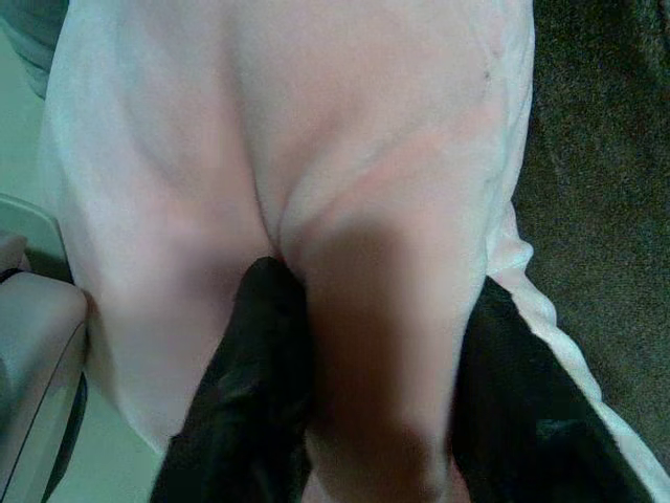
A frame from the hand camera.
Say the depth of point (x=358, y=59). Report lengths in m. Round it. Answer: 0.06
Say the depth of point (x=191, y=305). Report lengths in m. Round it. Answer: 0.11
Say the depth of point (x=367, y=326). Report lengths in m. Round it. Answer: 0.07
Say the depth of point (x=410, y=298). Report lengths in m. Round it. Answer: 0.06
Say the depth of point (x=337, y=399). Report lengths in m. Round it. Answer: 0.07
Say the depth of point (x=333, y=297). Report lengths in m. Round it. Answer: 0.07
